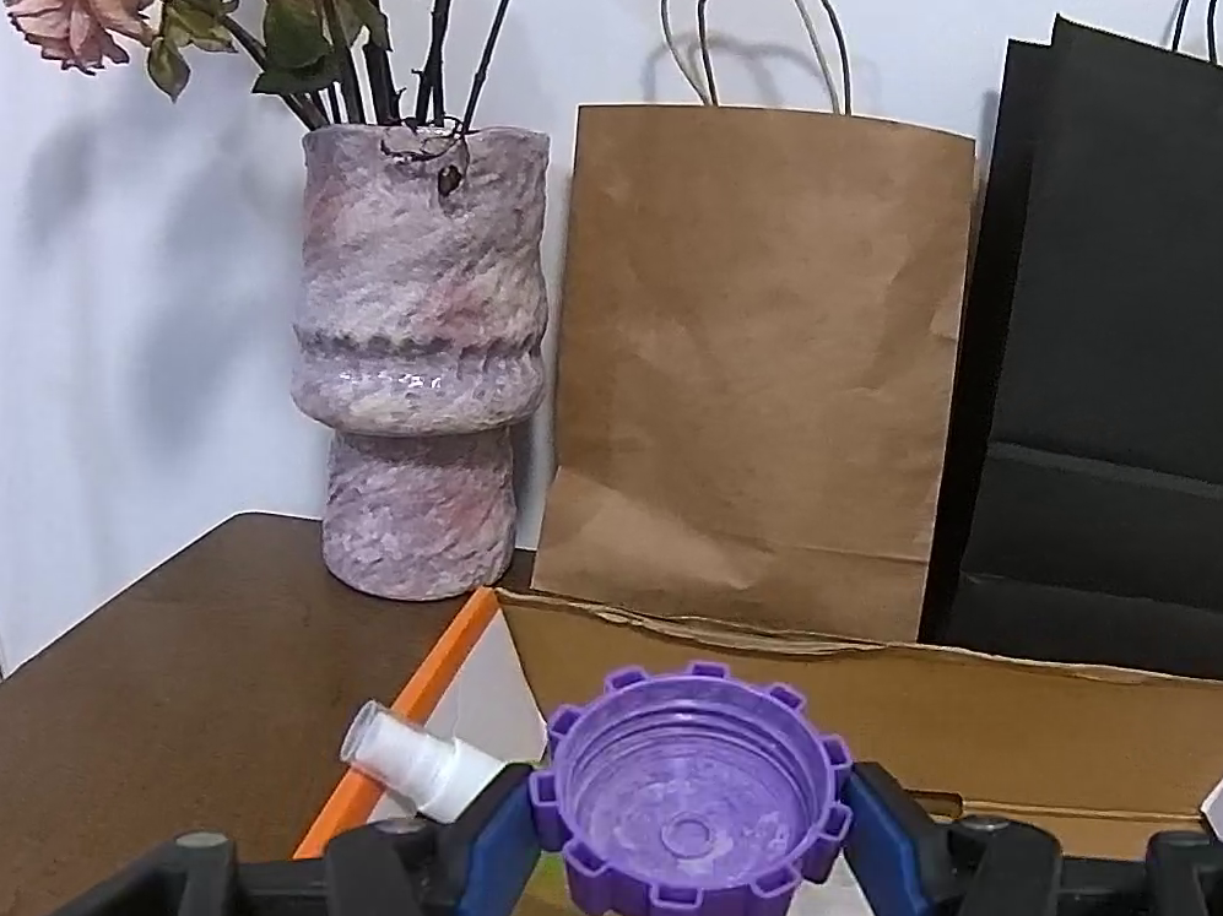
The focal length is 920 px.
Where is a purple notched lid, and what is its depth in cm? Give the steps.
Position in the image: (685, 793)
Endpoints: (550, 760), (836, 852)
Size in pixels = √((836 − 550)² + (852 − 760)²) = 300 px
Actual size ≈ 4.8 cm
Distance from the camera = focal length × actual size / size in pixels = 920 × 4.8 / 300 = 14.7 cm
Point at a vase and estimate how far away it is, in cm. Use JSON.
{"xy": [418, 324], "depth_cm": 39.9}
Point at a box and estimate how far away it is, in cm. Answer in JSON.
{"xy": [1093, 755], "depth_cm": 34.1}
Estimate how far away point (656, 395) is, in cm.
46.7
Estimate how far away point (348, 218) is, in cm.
38.1
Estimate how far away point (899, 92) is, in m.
0.446
